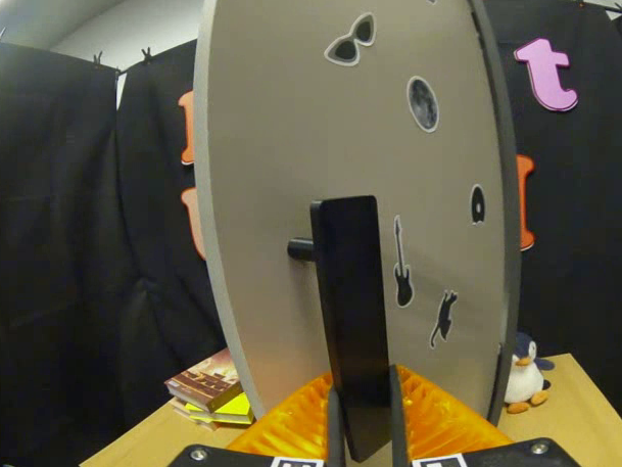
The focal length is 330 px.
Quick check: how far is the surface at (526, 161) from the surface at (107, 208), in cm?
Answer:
127.9
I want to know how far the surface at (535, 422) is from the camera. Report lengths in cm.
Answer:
45.2
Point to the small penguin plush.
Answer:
(525, 375)
